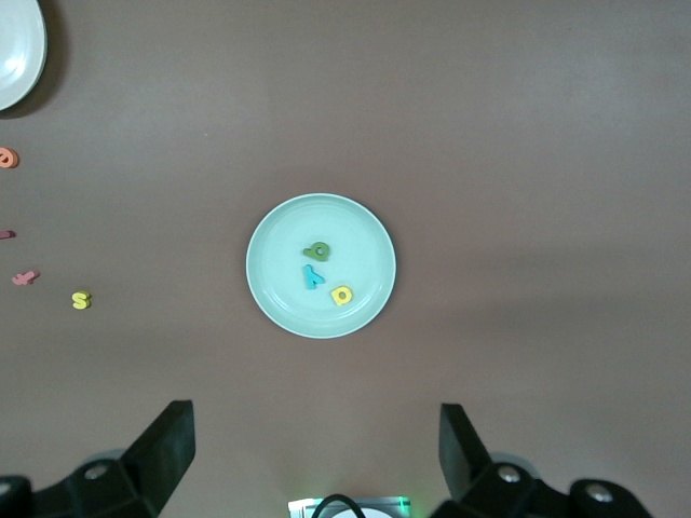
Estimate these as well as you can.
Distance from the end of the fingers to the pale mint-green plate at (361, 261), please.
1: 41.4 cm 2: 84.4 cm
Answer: 1
